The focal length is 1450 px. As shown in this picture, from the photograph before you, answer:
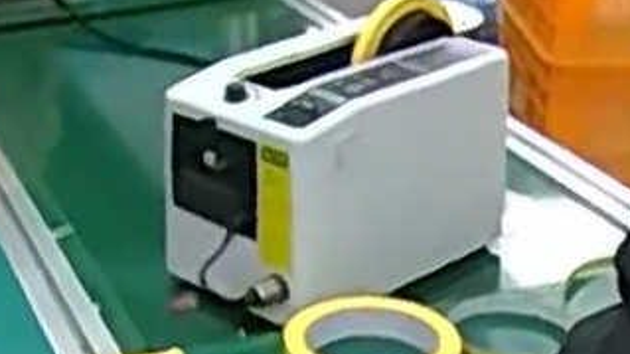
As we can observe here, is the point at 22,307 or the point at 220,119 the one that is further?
the point at 22,307

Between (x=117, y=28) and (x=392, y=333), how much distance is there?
0.899 meters

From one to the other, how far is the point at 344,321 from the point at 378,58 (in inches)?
8.34

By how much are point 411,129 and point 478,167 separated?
10.3cm

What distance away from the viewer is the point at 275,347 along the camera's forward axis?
895mm

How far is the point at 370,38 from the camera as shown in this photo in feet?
3.455

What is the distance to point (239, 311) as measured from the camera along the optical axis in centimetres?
94.6

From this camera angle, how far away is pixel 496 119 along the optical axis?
1073 millimetres

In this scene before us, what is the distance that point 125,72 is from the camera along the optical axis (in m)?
1.797

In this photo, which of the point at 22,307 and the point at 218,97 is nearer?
the point at 218,97

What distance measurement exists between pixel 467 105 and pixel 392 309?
180 mm

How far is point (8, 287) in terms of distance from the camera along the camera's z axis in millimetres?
1202

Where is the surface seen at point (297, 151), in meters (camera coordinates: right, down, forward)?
(-0.011, -0.016, 0.917)

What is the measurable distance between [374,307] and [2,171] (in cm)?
42.1

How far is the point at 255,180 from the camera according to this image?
962mm

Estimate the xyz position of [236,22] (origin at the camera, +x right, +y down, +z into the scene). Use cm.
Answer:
(-9.9, -19.3, 181.0)

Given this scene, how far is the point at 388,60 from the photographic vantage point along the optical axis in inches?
40.29

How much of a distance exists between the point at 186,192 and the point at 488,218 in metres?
0.239

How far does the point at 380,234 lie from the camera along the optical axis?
3.276ft

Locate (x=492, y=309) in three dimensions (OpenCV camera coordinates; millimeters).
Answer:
(115, 86, 962)
